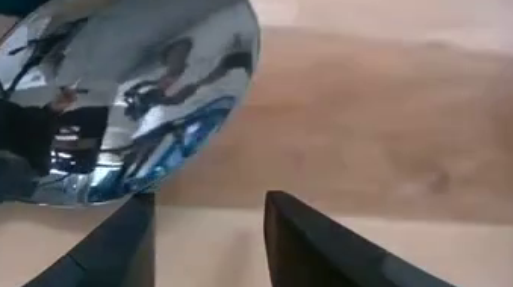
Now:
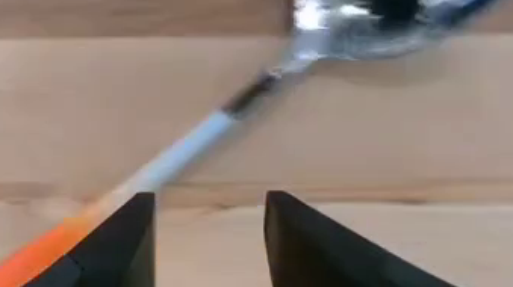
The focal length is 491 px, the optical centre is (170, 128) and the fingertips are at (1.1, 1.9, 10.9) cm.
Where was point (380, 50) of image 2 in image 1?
[70, 199]
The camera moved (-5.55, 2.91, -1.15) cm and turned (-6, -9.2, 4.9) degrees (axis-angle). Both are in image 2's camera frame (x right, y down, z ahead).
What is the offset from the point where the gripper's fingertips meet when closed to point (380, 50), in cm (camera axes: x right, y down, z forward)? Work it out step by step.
In image 1: (70, 199)
Lens distortion: small
With the camera's turn undone = (70, 199) rotated by (6, 9.2, -4.9) degrees = (155, 151)
Parallax in x = 155 - 380 = -225 px
Pixels from centre = 155 - 170 = -15 px
Depth = (focal length * move right - pixels from centre * move ahead) / parallax = (491 * (-5.55) - (-15) * (-1.15)) / (-225) = (-2725.05 - 17.25) / (-225) = -2742.3 / (-225) = 12.2 cm
Right of the camera = (x - centre x) * depth / focal length = (380 - 170) * 12.2 / 491 = 5.2 cm
Down from the camera = (y - centre y) * depth / focal length = (50 - 128) * 12.2 / 491 = -1.9 cm
Offset = (right, down, depth) - fingertips = (5.2, -1.9, 12.2) - (1.1, 1.9, 10.9) = (4.1, -3.8, 1.3) cm
Is that point where the fingertips would close? no
